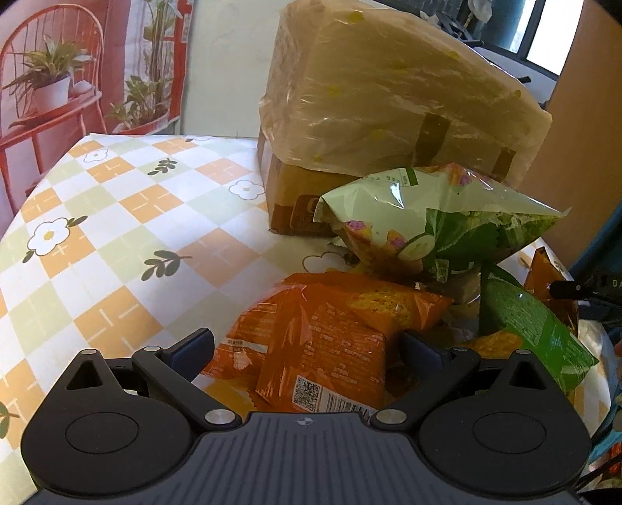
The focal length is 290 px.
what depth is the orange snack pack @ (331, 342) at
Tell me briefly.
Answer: Close to 11.9 cm.
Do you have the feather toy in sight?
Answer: No
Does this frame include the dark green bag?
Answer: Yes
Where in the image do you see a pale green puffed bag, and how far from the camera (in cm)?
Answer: (435, 222), 14.5 cm
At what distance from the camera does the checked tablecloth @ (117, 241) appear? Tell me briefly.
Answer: Roughly 22.7 cm from the viewpoint.
